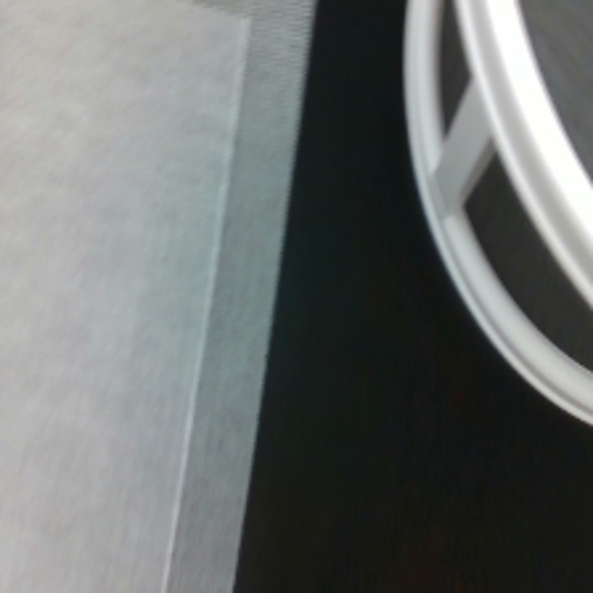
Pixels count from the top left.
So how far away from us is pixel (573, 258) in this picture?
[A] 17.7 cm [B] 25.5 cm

B

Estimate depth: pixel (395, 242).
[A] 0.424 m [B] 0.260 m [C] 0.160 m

A

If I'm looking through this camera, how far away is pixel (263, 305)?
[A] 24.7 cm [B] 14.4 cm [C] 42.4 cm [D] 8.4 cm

C

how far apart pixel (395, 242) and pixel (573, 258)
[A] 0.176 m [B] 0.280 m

A

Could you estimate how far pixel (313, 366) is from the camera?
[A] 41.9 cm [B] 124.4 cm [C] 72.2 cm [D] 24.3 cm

A

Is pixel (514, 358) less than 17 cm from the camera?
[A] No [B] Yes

A

